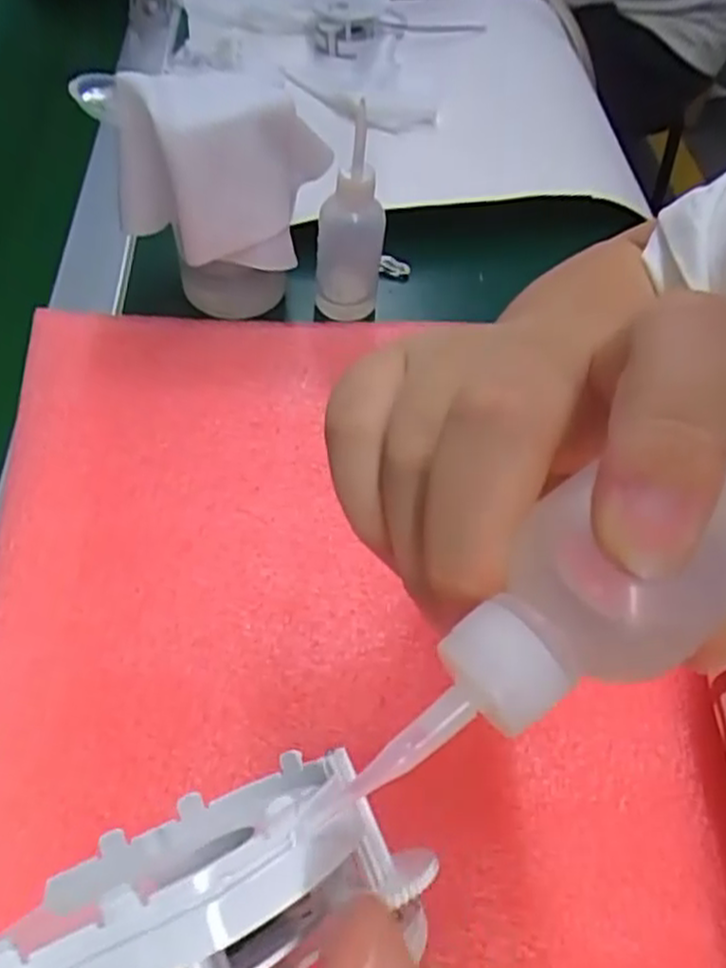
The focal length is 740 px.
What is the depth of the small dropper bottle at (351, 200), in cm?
39.5
